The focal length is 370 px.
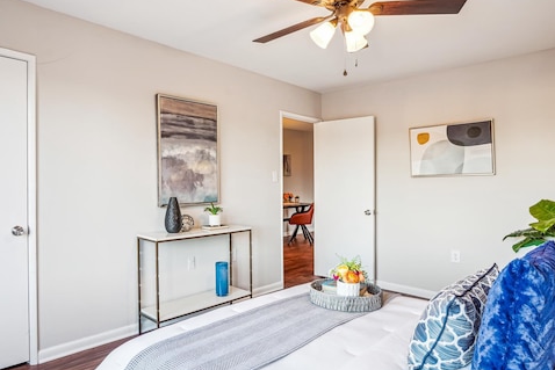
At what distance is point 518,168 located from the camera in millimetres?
3544

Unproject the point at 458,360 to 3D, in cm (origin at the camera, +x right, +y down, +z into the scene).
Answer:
(58, 57, 124)

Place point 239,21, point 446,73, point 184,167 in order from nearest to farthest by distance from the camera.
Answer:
1. point 239,21
2. point 184,167
3. point 446,73

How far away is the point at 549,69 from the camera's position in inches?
134

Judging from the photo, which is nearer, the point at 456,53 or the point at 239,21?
the point at 239,21

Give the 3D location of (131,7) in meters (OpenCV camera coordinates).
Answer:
(-0.97, -1.18, 2.38)

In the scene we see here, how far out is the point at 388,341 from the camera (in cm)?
150

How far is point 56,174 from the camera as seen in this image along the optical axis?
2.41 m

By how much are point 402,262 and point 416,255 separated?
7.0 inches

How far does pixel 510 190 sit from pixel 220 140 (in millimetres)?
2753

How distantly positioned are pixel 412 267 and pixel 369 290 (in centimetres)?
227

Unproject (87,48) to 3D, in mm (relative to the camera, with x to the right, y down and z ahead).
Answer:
(-1385, -998, 2579)

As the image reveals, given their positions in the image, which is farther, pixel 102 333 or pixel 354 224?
pixel 354 224

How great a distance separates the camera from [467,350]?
124 centimetres

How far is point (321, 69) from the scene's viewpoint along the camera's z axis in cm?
383

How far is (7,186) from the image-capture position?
2.19m

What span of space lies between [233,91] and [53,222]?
2074 millimetres

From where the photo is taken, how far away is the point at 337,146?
4551 mm

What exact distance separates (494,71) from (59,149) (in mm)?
3846

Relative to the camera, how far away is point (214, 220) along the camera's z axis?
3.30 meters

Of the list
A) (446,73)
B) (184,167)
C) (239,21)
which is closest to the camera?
(239,21)

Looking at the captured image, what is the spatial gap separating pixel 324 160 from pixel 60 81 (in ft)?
10.1

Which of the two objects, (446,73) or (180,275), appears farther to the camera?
(446,73)
